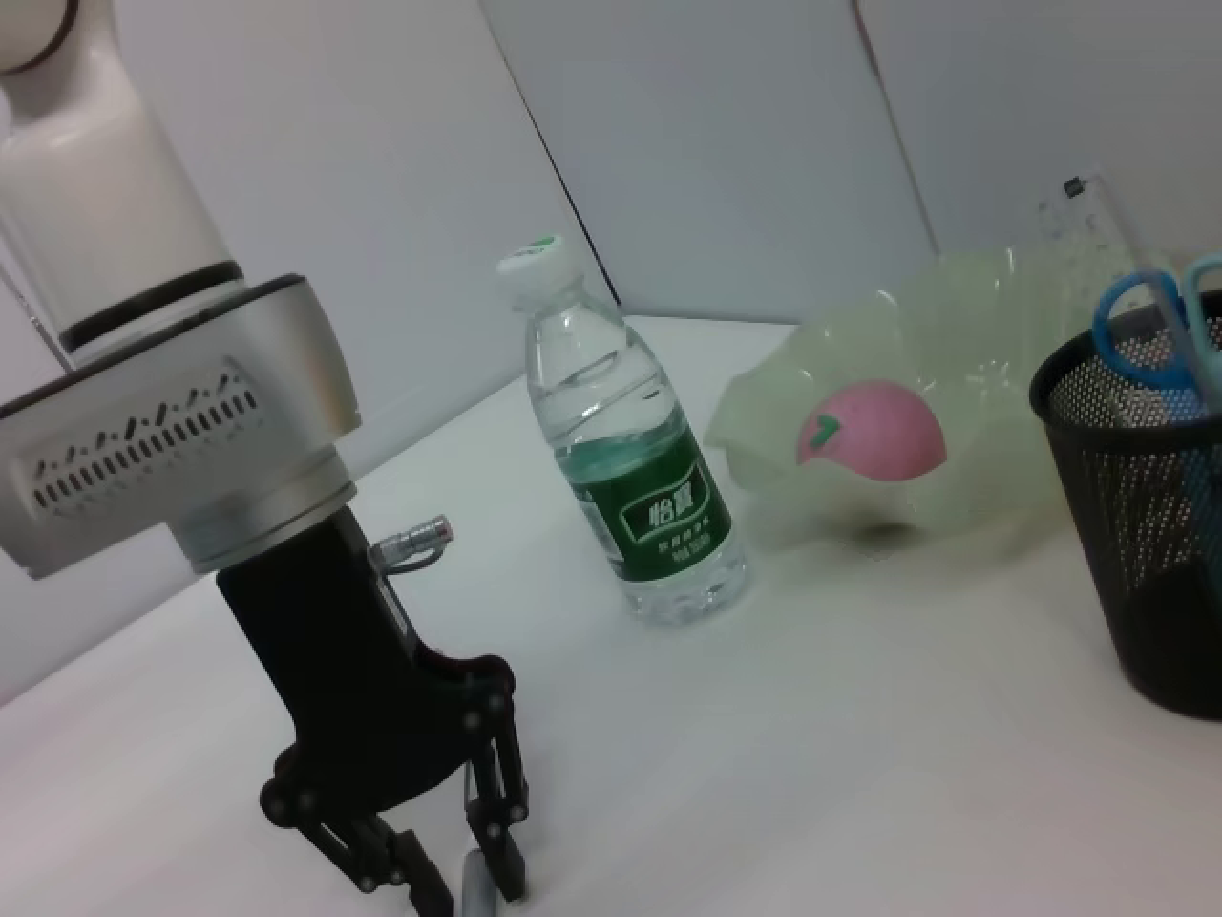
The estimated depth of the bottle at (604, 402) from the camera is 48.1 centimetres.
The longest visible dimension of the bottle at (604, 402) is 17.9 centimetres.
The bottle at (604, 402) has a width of 5.8 centimetres.
